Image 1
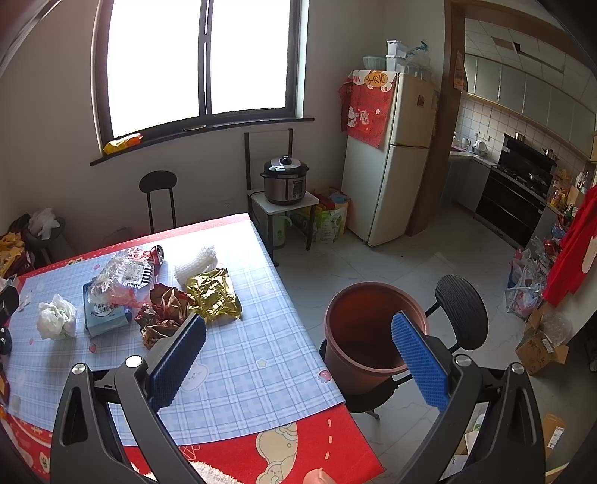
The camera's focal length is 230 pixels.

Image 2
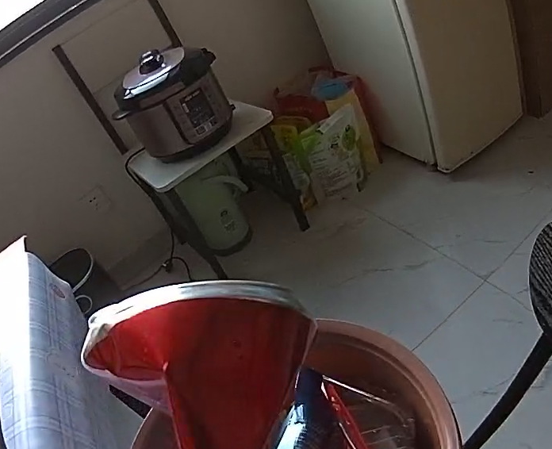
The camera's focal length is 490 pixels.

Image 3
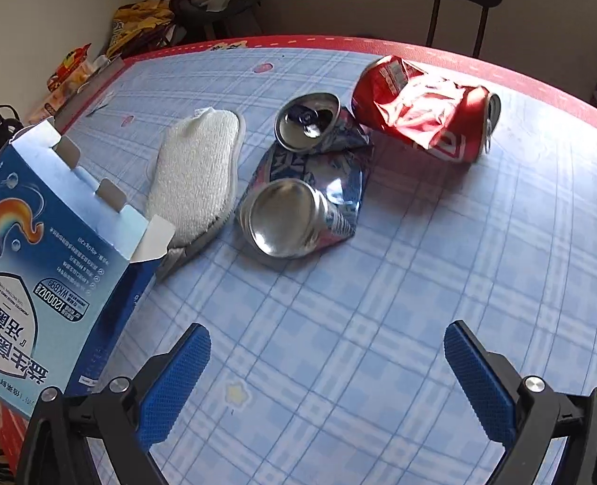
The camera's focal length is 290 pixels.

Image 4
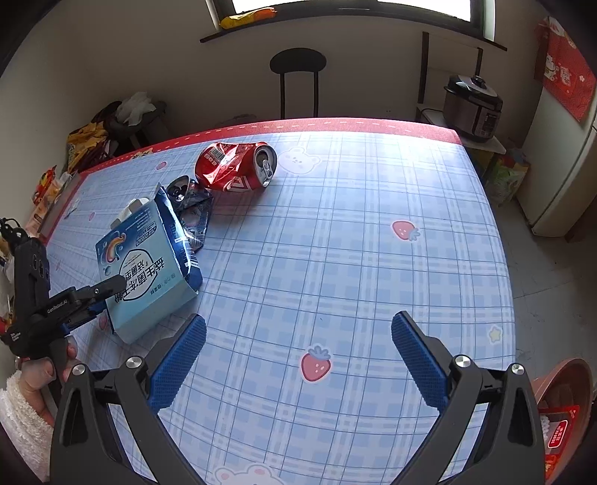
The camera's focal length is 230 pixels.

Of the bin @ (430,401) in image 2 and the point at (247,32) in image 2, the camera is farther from the point at (247,32) in image 2.
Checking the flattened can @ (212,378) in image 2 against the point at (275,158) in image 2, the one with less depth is the flattened can @ (212,378) in image 2.
